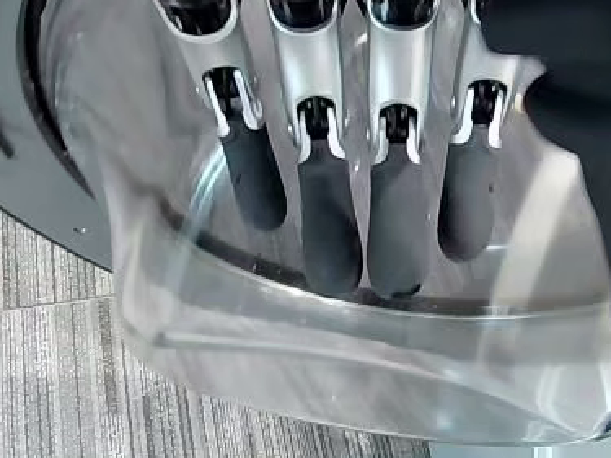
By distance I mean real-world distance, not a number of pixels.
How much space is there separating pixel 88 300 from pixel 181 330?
1.374ft

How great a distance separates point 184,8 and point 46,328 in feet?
1.766

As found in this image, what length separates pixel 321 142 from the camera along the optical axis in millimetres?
125

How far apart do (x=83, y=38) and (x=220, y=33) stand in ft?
0.375

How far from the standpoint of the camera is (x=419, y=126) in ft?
0.392

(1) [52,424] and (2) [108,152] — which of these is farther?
(1) [52,424]

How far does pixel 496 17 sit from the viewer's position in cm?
5.8

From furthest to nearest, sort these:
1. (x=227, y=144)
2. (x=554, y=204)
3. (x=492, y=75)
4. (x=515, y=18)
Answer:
(x=554, y=204) → (x=227, y=144) → (x=492, y=75) → (x=515, y=18)

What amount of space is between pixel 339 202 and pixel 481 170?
3.7cm

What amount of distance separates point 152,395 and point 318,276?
19.04 inches

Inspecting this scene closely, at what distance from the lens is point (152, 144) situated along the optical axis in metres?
0.207

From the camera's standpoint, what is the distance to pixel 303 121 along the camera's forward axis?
0.123m

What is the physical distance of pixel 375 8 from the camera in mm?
100

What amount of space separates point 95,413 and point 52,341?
0.085m

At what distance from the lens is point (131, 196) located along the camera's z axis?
212 mm

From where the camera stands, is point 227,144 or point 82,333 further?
point 82,333

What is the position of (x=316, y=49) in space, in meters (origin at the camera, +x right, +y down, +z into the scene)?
(0.003, -0.039, 0.111)

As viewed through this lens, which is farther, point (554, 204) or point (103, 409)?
point (103, 409)

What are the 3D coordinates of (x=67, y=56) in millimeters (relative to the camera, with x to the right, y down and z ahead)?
(-88, -65, 203)

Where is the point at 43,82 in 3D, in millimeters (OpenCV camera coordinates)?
(-102, -58, 213)

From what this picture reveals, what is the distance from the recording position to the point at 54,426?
1.744 ft

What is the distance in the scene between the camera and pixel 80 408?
0.543 meters

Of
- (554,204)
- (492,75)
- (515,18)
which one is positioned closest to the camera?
(515,18)
